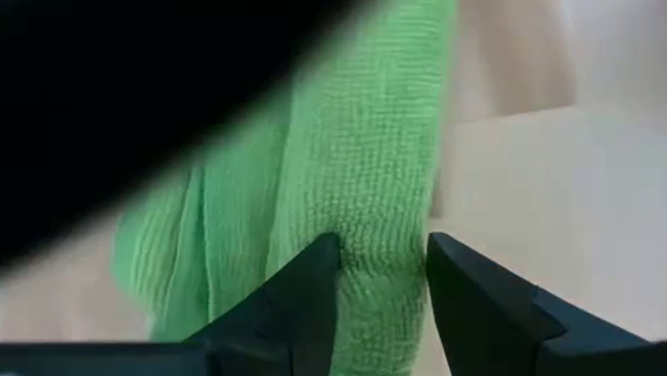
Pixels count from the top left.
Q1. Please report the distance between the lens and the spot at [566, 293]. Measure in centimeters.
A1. About 12.2 centimeters.

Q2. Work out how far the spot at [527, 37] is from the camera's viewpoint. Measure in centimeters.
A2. About 12.8 centimeters.

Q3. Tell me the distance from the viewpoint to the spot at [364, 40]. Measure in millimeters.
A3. About 118 millimeters.

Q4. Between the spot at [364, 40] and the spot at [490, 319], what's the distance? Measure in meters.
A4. About 0.079 meters.

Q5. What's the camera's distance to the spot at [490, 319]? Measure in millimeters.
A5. About 70 millimeters.

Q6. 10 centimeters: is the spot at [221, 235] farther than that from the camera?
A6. Yes.

